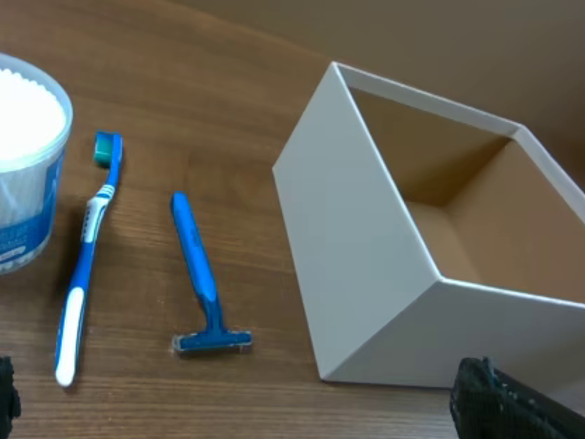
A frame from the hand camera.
Find the square cream-white cardboard box and give the pixel. It may not be in the frame, in which case answer null. (376, 275)
Distance of the slim blue plastic razor from camera < 5.8 inches? Write 1 for yes and 0 for no. It may not be in the frame, in which case answer null. 0
